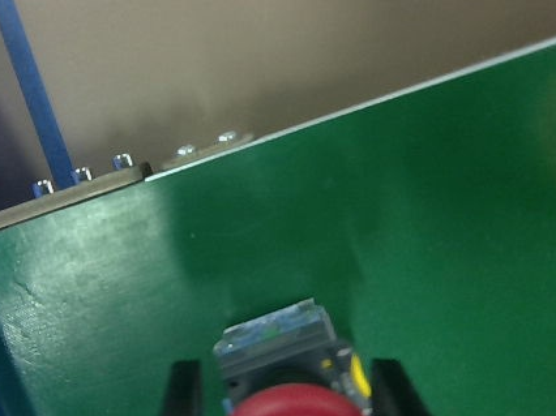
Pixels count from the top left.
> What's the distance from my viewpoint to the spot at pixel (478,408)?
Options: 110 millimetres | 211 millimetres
211 millimetres
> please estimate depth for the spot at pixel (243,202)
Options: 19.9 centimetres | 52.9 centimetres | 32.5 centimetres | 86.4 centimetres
19.9 centimetres
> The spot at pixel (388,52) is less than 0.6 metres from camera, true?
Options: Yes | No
Yes
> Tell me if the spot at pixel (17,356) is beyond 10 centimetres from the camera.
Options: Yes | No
Yes
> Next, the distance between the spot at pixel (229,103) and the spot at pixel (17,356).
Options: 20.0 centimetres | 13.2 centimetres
13.2 centimetres
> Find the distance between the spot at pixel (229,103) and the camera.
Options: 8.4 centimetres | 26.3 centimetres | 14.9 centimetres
26.3 centimetres
